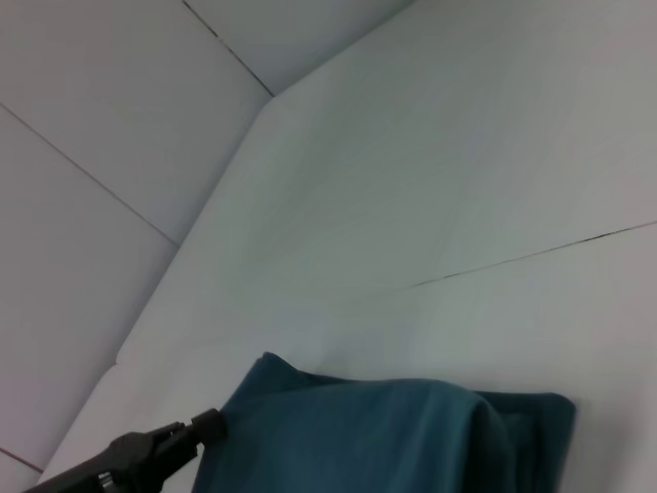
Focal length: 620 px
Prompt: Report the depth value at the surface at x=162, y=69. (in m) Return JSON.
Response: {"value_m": 1.051}

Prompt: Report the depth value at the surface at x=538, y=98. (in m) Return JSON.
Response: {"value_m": 0.533}

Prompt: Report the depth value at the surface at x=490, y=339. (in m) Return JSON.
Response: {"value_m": 0.391}

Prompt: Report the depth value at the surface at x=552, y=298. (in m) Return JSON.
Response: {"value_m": 0.377}

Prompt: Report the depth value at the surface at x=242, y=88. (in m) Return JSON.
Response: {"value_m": 1.165}

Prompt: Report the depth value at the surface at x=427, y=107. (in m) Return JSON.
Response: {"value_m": 0.675}

